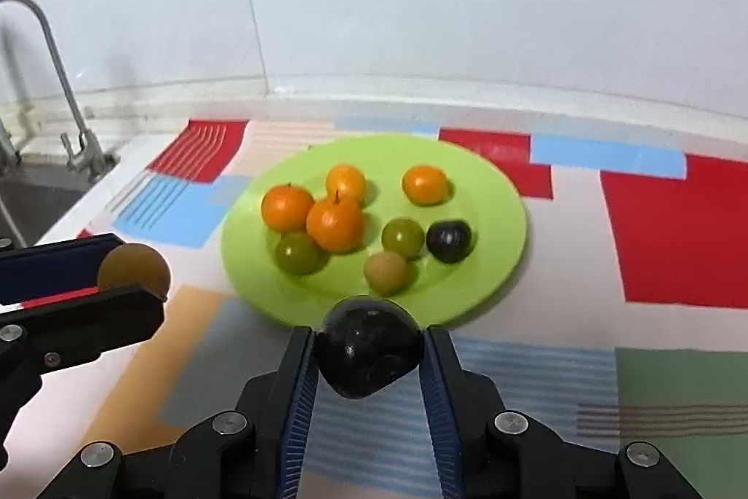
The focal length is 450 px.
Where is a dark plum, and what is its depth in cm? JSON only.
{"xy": [367, 357], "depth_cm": 10.2}
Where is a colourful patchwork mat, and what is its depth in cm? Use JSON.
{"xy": [696, 241], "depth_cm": 28.4}
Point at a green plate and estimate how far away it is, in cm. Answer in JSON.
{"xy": [499, 241], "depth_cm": 28.9}
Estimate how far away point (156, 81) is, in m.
0.496
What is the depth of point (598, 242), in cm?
29.9
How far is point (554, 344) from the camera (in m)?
0.239
